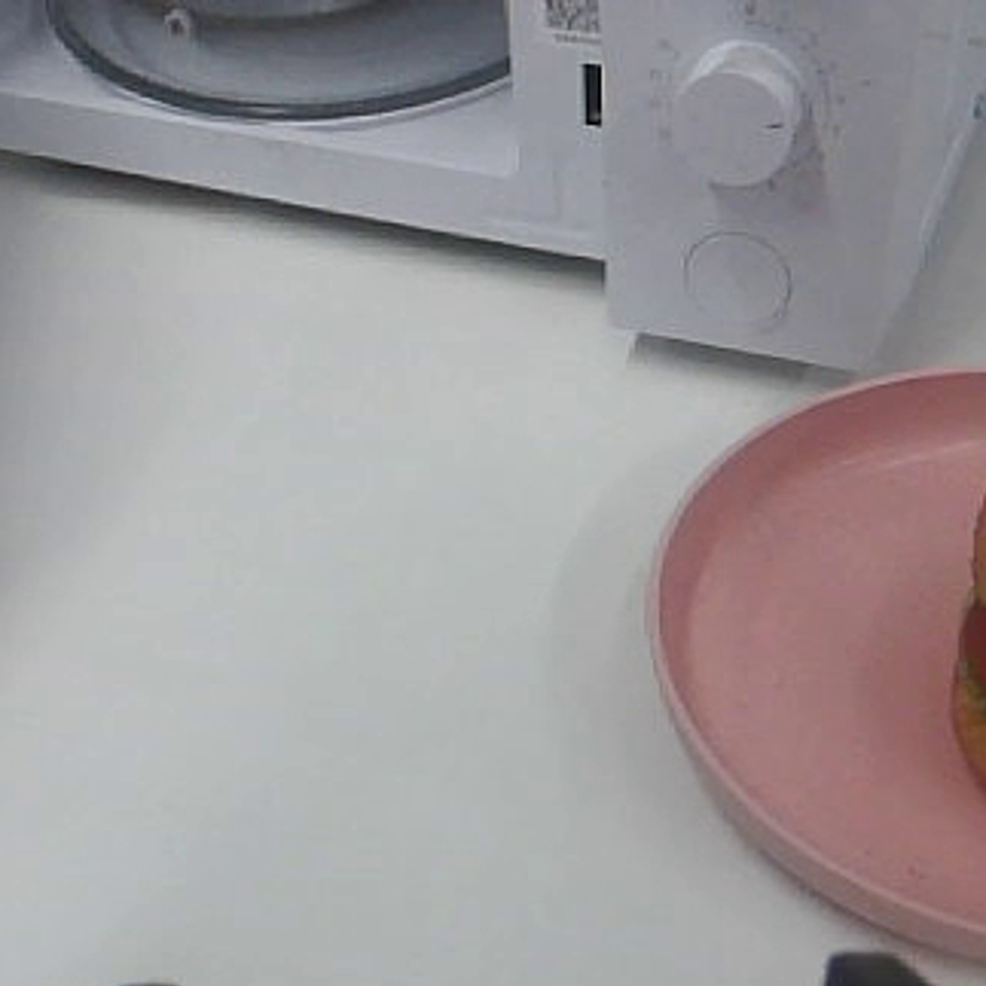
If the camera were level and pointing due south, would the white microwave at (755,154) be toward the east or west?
West
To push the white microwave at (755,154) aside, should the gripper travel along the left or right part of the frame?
Right
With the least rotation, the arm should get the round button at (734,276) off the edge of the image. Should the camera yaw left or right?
Left
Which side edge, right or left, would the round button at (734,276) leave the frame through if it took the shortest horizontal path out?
Right
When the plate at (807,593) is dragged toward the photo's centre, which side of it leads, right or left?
Left
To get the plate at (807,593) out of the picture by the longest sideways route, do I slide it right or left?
Left
